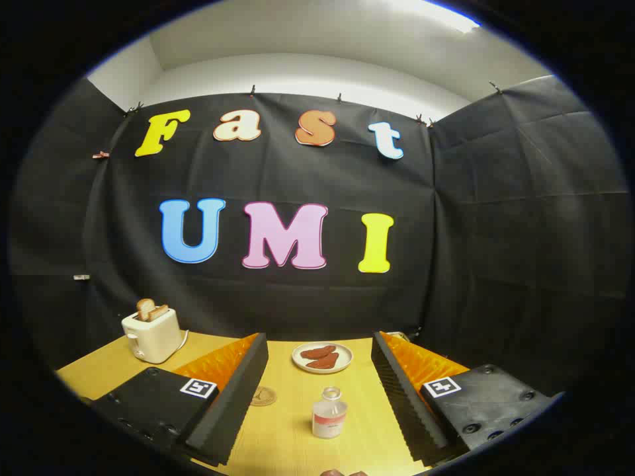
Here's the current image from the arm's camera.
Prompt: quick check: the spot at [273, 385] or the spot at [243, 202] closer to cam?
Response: The spot at [273, 385]

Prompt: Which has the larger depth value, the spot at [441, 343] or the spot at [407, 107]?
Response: The spot at [407, 107]

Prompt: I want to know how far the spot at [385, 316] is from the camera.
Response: Approximately 35.6 inches

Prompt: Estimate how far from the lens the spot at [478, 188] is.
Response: Approximately 29.7 inches

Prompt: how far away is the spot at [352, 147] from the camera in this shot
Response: Approximately 36.4 inches

